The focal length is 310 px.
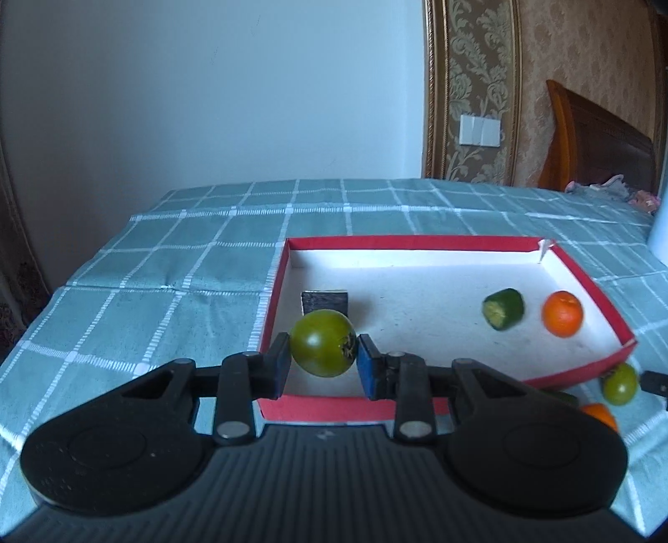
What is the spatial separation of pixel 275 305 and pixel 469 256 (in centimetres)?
21.9

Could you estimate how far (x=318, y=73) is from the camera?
0.70 metres

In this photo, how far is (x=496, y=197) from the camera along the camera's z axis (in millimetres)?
551

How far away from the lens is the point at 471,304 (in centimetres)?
26.9

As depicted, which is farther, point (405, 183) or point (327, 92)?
point (327, 92)

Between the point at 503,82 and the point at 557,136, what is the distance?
35.7cm

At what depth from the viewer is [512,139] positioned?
2.804ft

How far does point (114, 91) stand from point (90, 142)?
149 millimetres

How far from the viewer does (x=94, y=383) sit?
0.19 meters

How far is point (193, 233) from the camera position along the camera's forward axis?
0.42m

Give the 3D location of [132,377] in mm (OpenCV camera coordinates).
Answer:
(-153, 90, 201)

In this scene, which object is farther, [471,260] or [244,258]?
[244,258]

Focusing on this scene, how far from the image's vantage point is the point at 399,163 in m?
0.88

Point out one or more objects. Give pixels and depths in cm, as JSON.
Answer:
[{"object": "red tray", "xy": [467, 241], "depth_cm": 31.9}, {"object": "small orange", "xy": [562, 314], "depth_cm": 21.3}, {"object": "dark block", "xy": [324, 300], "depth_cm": 22.9}]

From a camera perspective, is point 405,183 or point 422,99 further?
point 422,99

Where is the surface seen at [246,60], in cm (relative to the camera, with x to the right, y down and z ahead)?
(-19.5, -50.5, 63.8)

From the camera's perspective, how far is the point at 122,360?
21.5 cm

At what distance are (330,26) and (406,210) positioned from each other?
565 mm
